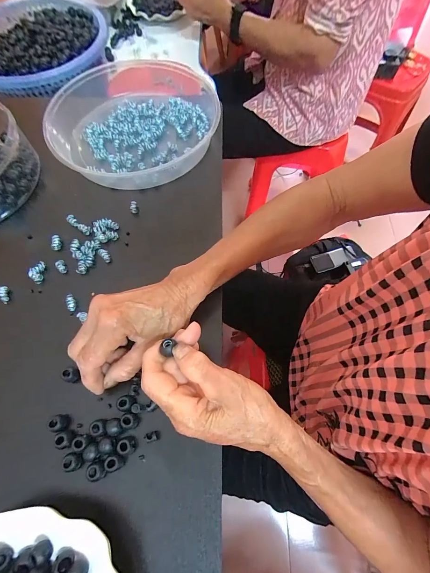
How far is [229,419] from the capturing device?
17.9 centimetres

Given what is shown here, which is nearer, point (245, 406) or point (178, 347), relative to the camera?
point (245, 406)

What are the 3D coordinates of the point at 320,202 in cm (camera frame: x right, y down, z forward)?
(11.9, -8.8, 29.7)

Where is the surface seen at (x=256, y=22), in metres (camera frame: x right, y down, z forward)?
(0.094, -0.548, 0.624)

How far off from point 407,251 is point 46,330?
39.9 centimetres

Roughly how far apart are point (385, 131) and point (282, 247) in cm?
113.0

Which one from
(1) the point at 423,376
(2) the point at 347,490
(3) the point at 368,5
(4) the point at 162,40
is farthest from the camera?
(4) the point at 162,40

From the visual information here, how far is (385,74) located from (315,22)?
64.7 cm

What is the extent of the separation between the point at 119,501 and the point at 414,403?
0.26 m

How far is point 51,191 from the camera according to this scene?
0.41m

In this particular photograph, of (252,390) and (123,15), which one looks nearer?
(252,390)

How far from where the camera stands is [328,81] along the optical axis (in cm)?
67.8

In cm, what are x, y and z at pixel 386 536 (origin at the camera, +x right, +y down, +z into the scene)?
(15.1, 22.2, 19.4)

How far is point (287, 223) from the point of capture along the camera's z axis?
0.30 meters

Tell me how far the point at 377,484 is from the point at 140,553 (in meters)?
0.23

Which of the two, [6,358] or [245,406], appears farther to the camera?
[6,358]

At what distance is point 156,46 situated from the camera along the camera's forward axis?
744 millimetres

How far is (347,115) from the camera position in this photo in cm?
73.4

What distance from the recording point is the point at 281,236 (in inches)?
11.80

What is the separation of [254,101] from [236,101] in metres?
0.08

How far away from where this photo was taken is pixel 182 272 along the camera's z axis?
0.27 m

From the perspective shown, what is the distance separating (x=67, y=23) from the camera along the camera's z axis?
58.8cm

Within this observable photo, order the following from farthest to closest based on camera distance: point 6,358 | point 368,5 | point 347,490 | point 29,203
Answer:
point 368,5 → point 29,203 → point 6,358 → point 347,490
